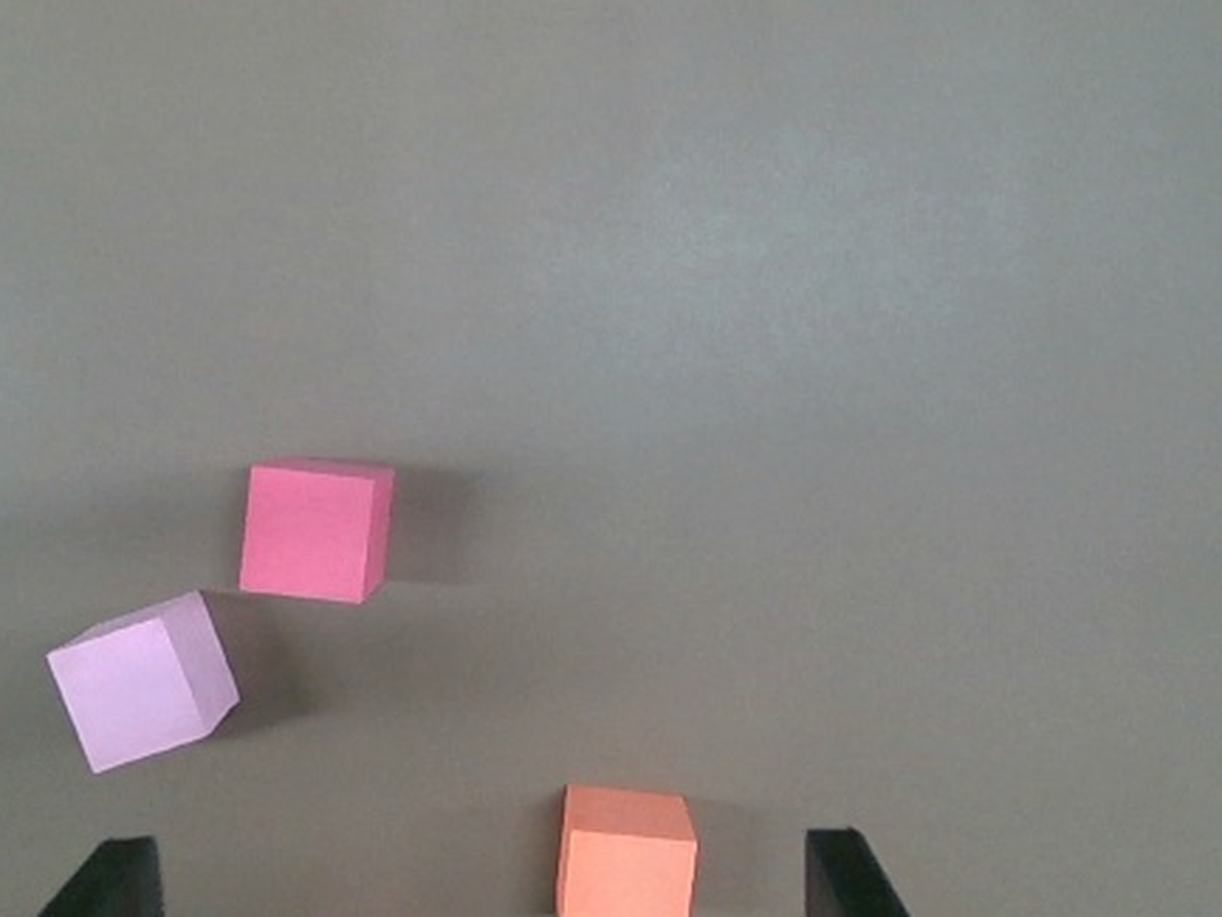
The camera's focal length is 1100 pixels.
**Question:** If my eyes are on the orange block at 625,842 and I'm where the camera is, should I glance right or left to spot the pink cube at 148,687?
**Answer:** Left.

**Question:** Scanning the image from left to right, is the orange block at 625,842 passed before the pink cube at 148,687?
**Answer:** No.

